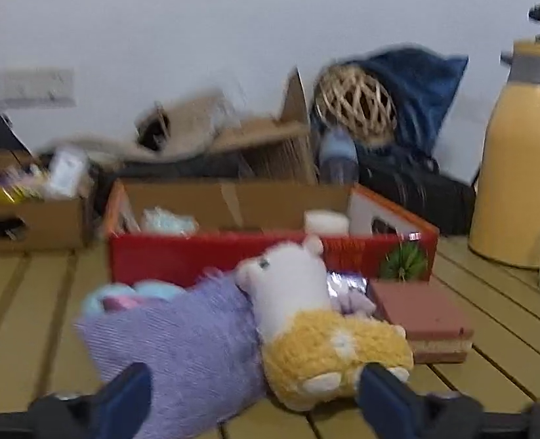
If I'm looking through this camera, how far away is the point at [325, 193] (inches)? Around 26.8 in.
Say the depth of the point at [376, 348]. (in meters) Around 0.305 m.
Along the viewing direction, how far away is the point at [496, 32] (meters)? Around 1.304 m.
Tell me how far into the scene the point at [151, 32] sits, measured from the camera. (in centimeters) Around 106.6 cm.
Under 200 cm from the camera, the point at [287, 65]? Yes.
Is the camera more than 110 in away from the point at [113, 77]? No.
